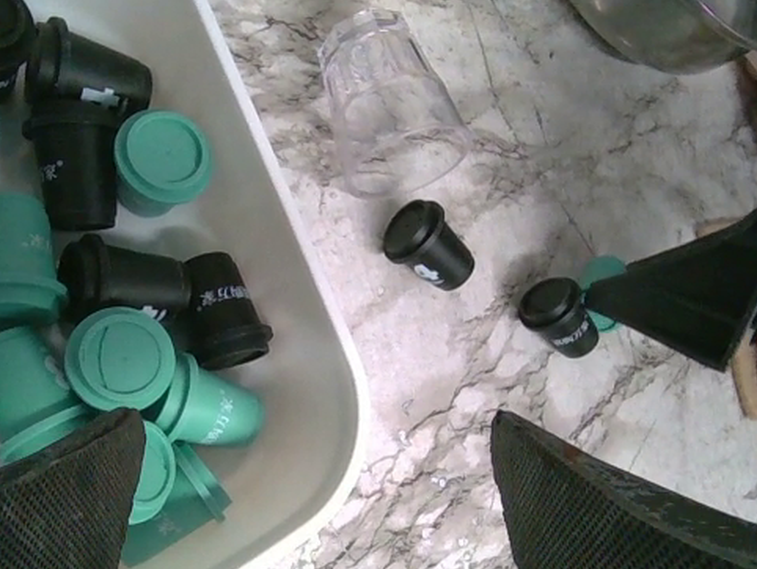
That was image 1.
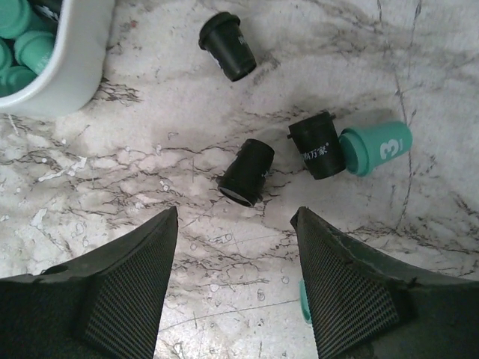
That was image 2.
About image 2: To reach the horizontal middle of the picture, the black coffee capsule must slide left.
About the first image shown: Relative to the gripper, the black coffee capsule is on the right.
